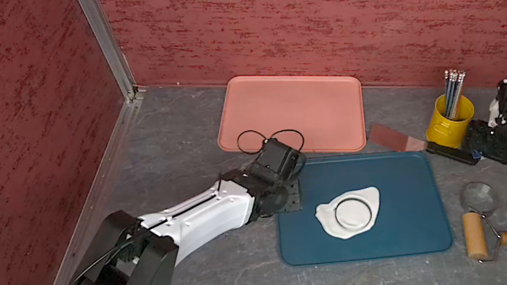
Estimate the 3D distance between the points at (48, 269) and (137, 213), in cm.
20.1
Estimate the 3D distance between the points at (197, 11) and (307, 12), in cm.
27.2
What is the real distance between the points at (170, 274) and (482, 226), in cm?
69.7
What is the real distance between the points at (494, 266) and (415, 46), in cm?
57.9
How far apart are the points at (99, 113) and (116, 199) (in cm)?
24.6
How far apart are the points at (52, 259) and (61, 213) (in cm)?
9.7
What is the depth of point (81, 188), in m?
1.04
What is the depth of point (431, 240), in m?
0.93
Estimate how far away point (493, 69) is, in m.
1.22
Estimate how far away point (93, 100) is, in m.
1.09
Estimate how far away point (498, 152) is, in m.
0.86
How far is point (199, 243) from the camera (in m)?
0.56
